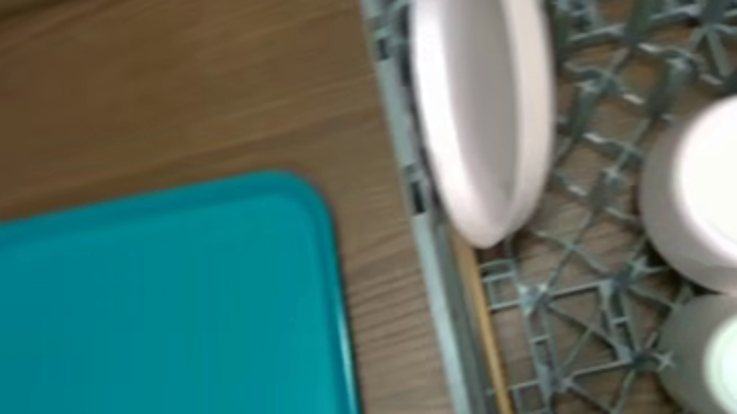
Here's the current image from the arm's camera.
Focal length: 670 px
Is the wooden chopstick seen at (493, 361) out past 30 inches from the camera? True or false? false
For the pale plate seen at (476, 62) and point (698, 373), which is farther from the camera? the pale plate seen at (476, 62)
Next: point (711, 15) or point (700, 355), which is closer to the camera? point (700, 355)
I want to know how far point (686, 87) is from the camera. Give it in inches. 17.5 inches
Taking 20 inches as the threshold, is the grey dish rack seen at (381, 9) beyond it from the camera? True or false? false
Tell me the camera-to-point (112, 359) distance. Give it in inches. 20.0 inches
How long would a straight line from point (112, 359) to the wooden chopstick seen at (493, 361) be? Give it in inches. 11.2 inches
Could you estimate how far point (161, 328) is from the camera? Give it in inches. 19.8 inches
